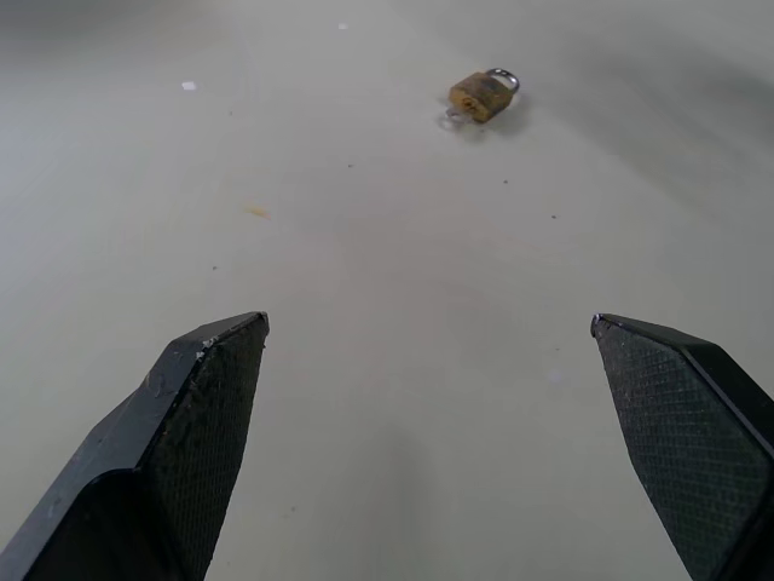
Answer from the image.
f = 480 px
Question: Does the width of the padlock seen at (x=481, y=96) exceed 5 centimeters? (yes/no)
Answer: No

